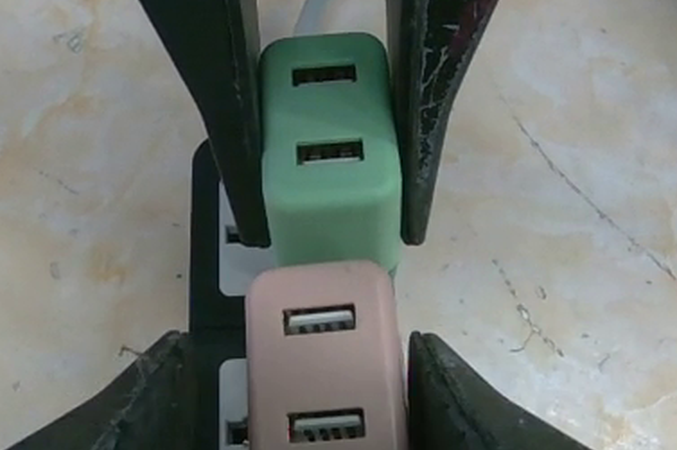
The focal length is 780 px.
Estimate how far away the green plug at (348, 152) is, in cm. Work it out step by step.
True size: about 2.4 cm
Opposite edges: (264, 154), (397, 152)
Apparent size = sqrt((397 - 264)^2 + (154 - 152)^2) = 133 px
Depth = focal length * true size / apparent size = 780 * 2.4 / 133 = 14.1 cm
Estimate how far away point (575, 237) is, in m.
0.22
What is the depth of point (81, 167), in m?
0.24
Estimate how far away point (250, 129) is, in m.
0.14
